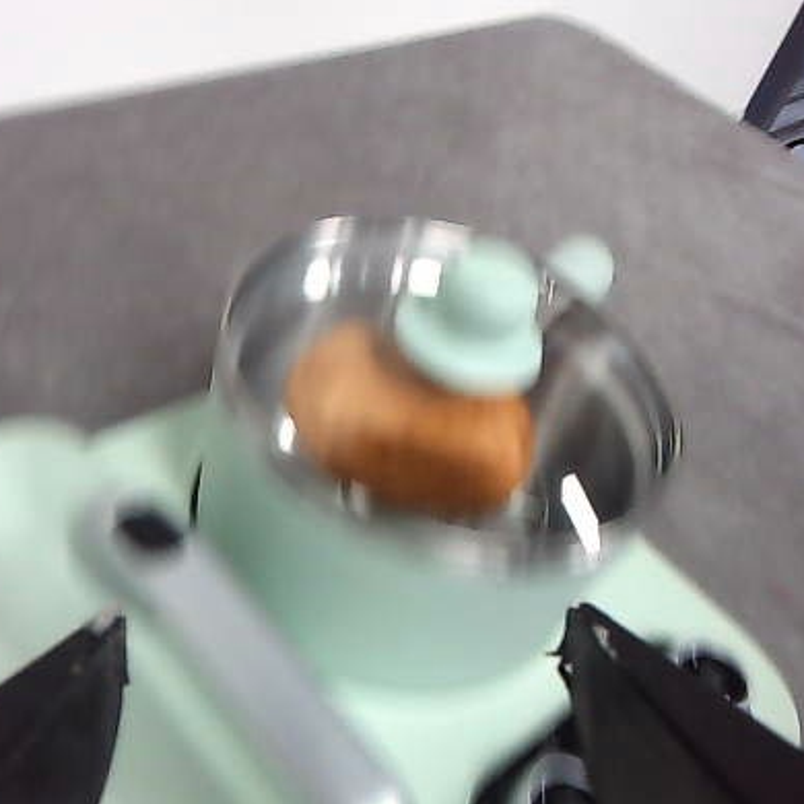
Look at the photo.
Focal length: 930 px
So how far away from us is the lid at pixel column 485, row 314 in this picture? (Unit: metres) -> 0.283
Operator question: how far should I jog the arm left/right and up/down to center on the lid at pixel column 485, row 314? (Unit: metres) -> right 0.041; up 0.000
